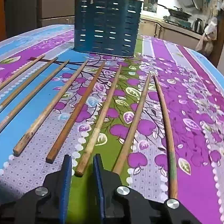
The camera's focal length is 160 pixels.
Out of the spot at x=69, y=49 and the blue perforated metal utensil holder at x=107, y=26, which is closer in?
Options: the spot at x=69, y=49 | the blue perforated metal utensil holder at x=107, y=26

the blue perforated metal utensil holder at x=107, y=26

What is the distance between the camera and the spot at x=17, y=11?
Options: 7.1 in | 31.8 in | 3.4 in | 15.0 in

31.8 in

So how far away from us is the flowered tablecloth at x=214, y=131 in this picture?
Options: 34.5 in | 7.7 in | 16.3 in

7.7 in

